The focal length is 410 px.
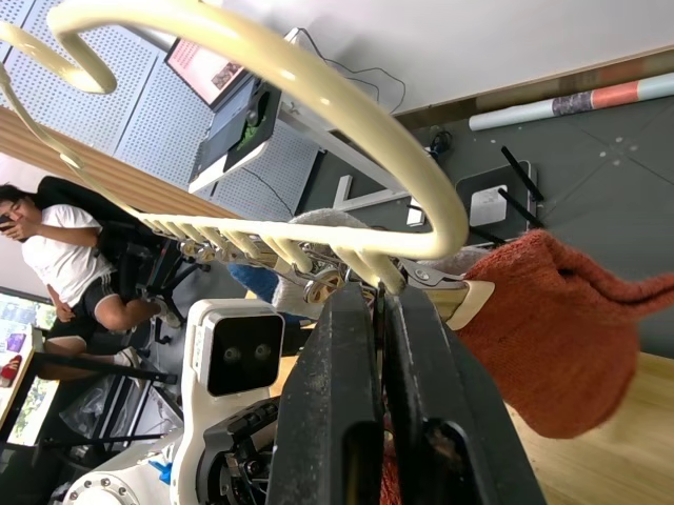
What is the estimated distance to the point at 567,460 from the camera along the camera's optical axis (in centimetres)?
29.1

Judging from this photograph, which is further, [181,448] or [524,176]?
[524,176]

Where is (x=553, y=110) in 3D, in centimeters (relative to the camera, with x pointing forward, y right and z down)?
(111.7, 58.9, -37.8)

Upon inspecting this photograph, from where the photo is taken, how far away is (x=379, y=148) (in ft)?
0.207

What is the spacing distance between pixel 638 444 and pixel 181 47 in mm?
1436

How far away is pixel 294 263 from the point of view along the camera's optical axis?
0.360 ft

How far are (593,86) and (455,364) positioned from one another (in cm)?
126.1

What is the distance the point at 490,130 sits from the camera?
130.1 cm

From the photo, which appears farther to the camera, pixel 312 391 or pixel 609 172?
pixel 609 172

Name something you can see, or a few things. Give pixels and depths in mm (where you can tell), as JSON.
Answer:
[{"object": "person", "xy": [74, 263]}, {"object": "hanger", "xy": [317, 94]}, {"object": "pegboard wall", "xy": [159, 116], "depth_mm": 1559}]

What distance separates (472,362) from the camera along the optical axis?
67 millimetres

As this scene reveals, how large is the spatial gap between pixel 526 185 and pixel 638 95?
32.1 cm

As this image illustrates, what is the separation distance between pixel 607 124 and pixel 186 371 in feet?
3.826

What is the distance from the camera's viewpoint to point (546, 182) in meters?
1.086

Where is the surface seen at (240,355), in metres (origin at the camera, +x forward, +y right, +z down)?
(0.209, -0.049, 0.054)

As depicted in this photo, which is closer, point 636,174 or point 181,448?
point 181,448

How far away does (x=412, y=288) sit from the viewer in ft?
0.279

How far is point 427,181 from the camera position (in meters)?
0.064
